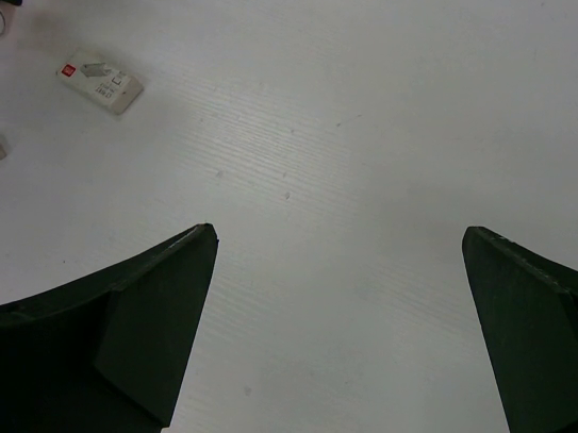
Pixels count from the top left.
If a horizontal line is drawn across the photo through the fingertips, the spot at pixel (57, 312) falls below it.
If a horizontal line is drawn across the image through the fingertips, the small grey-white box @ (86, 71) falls above it.
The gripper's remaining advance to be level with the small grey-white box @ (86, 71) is 18.1 centimeters.
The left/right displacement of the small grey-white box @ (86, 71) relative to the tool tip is 19.0 centimeters left.
